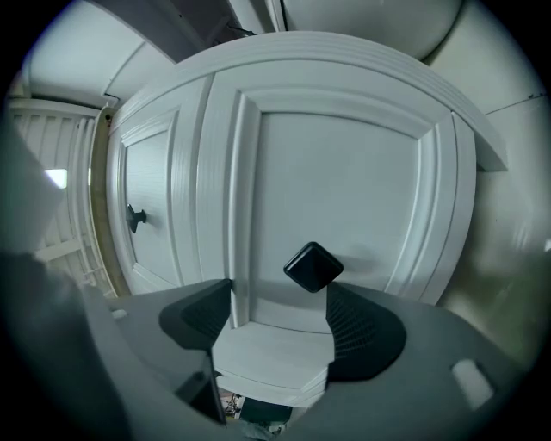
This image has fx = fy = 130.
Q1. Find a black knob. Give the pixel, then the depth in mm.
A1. (313, 266), 78 millimetres

